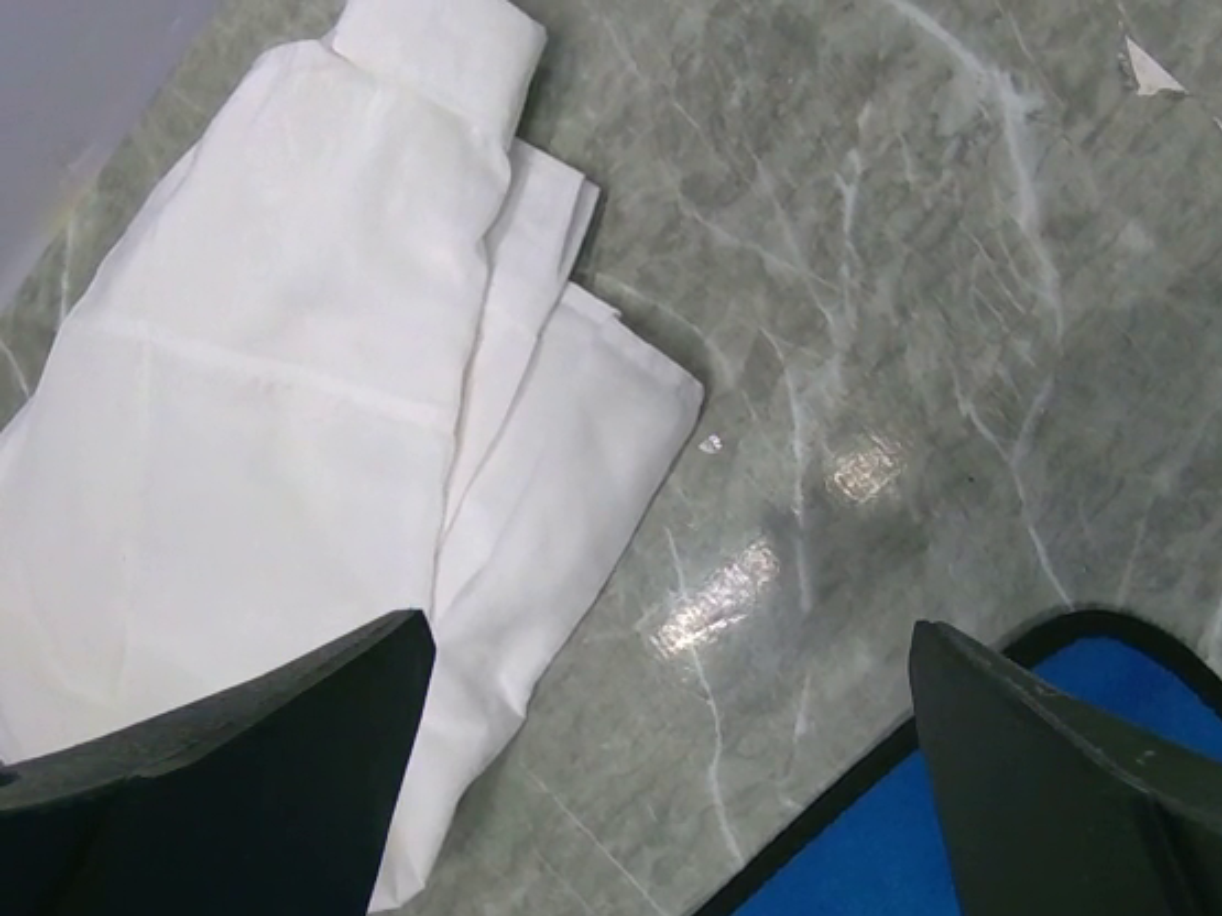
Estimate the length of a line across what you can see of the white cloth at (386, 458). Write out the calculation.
True size ≈ 23.1 cm
Opposite edges: (93, 283), (599, 586)
Apparent size = sqrt((599 - 93)^2 + (586 - 283)^2) = 590 px
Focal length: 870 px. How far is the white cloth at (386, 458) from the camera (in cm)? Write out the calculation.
Distance from the camera = focal length * true size / apparent size = 870 * 23.1 / 590 = 34.1 cm
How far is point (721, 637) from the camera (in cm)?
30.8
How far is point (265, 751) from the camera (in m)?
0.094
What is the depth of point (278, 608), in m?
0.335
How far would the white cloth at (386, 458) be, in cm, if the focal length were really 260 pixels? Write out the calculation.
Distance from the camera = focal length * true size / apparent size = 260 * 23.1 / 590 = 10.2 cm
